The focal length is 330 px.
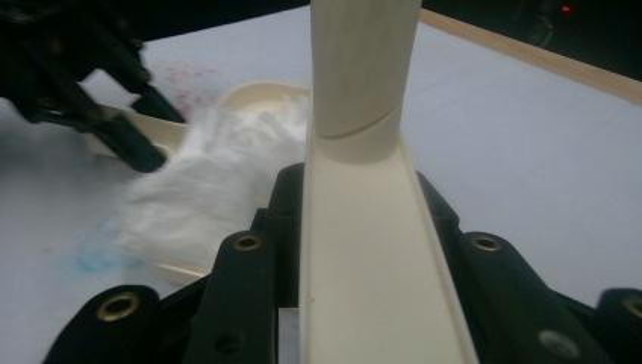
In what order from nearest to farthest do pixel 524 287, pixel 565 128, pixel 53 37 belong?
pixel 524 287, pixel 53 37, pixel 565 128

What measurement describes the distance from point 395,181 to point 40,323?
6.91 inches

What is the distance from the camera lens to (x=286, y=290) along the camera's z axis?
7.4 centimetres

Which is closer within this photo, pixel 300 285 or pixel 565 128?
pixel 300 285

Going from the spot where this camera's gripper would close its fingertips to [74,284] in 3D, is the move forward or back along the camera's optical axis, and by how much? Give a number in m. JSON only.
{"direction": "forward", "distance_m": 0.053}

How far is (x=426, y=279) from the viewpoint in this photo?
0.067 metres

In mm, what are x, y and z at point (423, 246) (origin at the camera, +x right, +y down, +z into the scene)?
(23, 15, 74)

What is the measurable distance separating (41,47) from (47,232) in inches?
4.02

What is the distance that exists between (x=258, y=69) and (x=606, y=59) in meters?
1.745

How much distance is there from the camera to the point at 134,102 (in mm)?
218

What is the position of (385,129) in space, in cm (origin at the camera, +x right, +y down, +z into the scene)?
(1.9, -1.5, 9.8)

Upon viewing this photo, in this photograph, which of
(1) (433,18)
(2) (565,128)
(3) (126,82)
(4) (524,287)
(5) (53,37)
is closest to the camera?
(4) (524,287)

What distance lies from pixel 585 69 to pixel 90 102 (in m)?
0.471

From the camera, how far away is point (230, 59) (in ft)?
1.147

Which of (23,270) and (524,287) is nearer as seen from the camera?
(524,287)

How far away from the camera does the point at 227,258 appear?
67 mm

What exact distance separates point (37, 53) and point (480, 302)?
216 millimetres

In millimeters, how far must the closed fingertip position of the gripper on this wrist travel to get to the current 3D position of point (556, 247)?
138

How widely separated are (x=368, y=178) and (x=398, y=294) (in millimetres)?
37

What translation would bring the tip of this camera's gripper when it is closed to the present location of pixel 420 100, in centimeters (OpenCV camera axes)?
(7.8, -7.7, 17.4)

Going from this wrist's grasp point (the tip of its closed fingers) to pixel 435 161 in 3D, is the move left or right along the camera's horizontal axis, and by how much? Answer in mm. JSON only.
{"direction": "right", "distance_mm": 71}

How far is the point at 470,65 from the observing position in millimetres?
334

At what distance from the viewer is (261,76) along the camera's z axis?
322 millimetres

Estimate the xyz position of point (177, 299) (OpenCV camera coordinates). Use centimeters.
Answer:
(-2.9, 2.4, 6.7)

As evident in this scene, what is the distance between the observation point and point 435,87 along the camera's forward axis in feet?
0.997

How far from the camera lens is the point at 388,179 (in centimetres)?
9.2

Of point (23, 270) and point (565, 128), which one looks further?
point (565, 128)
